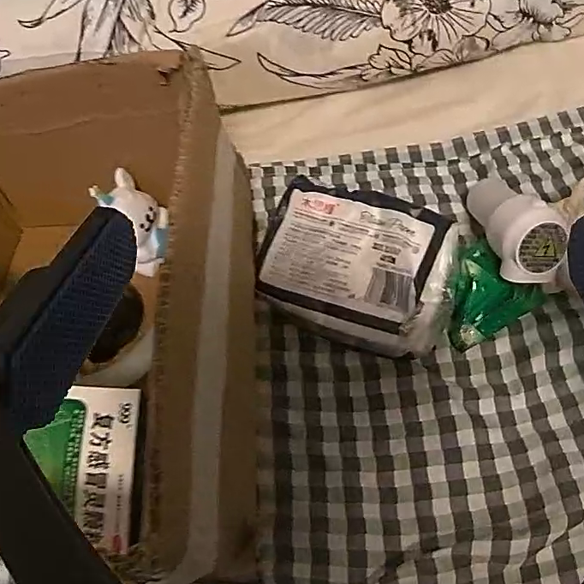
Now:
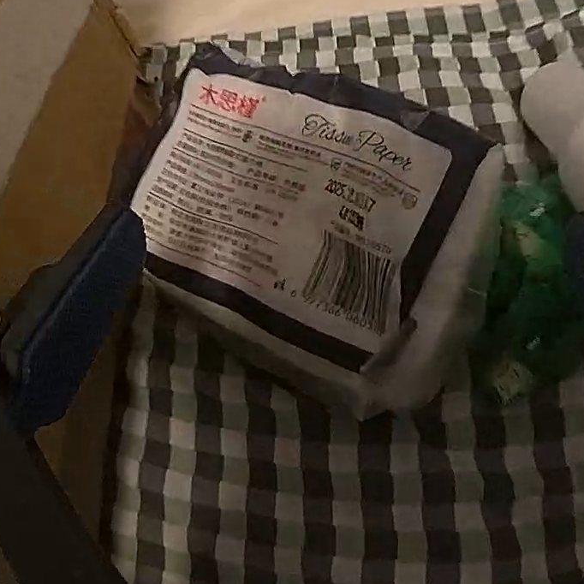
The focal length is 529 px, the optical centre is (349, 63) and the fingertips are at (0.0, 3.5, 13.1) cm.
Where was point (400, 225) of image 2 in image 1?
[412, 261]
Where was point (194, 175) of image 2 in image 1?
[302, 244]
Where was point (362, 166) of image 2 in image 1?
[391, 235]
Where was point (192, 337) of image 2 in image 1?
[294, 334]
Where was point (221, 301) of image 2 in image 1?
[318, 309]
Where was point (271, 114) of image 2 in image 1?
[342, 212]
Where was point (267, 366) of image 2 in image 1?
[344, 340]
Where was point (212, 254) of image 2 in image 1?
[313, 285]
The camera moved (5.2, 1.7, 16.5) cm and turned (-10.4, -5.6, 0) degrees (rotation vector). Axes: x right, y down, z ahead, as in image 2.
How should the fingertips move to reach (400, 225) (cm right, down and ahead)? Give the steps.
Same point in image 1: (412, 261)
Lens distortion: too large to triangulate
Depth by eye ≈ 14.3 cm
Right of the camera = (x - centre x) × depth / focal length = (400 - 349) × 14.3 / 529 = 1.4 cm
Down from the camera = (y - centre y) × depth / focal length = (225 - 63) × 14.3 / 529 = 4.4 cm
Offset = (right, down, depth) - fingertips = (1.4, 4.4, 14.3) - (0.0, 3.5, 13.1) = (1.4, 0.9, 1.2) cm
Between the fingers? maybe
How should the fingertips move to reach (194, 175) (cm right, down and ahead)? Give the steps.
Same point in image 1: (302, 244)
Lens distortion: small
Without the rotation = (302, 244) rotated by (10.4, 5.6, 0) degrees = (355, 141)
Shift in x = 355 - 194 = 161 px
Pixels from centre = 355 - 349 = 6 px
Depth = (focal length × move right - pixels from centre × move ahead) / shift = (529 × 5.2 - 6 × 16.5) / 161 = (2750.8 - 99) / 161 = 2651.8 / 161 = 16.5 cm
Right of the camera ≈ -5.1 cm
Down from the camera ≈ 3.6 cm
Offset = (right, down, depth) - fingertips = (-5.1, 3.6, 16.5) - (0.0, 3.5, 13.1) = (-5.1, 0.1, 3.4) cm
Between the fingers? no
